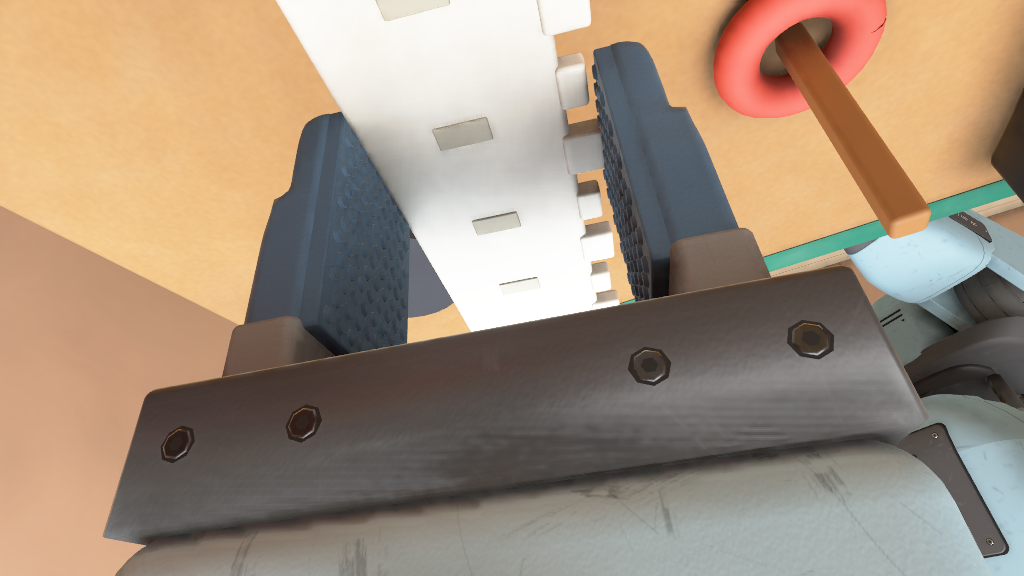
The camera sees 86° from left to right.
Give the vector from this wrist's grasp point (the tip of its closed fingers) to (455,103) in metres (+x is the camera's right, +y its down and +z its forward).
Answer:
(-0.006, -0.005, -0.016)

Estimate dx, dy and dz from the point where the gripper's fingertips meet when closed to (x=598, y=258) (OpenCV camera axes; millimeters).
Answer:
(31, 24, 32)

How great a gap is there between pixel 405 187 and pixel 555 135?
0.123 feet

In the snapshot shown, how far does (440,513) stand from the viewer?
0.198 ft

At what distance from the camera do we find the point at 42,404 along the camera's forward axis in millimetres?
1005

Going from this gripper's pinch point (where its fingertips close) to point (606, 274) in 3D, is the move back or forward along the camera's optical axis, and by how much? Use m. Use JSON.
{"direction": "forward", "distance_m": 0.039}

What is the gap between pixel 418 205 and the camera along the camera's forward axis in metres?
0.14

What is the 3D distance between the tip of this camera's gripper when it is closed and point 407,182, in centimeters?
2.1

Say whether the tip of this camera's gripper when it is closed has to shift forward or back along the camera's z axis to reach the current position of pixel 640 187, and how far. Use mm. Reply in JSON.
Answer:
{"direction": "back", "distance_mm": 40}

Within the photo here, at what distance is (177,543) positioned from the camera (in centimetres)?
6.6

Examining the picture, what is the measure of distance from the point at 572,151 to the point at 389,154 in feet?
0.13

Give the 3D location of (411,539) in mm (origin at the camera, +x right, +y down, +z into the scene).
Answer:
(-11, 27, 58)

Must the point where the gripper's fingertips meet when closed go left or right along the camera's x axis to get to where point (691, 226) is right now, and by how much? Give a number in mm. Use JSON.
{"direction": "right", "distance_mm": 32}

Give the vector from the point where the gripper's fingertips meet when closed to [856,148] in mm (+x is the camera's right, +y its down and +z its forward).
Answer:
(173, -35, 139)

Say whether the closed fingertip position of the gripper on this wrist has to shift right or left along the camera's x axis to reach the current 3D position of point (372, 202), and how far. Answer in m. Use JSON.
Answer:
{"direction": "left", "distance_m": 0.025}

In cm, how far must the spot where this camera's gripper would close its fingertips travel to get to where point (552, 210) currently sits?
2.5

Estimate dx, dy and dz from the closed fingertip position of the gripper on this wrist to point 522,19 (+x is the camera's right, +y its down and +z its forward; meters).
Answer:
(0.007, -0.015, -0.029)

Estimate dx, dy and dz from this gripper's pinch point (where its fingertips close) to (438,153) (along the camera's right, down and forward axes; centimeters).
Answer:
(-1.1, 0.3, -0.5)

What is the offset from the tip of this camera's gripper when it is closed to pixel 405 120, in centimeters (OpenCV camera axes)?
(-1.7, -0.2, -1.3)

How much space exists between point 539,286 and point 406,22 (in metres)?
0.09
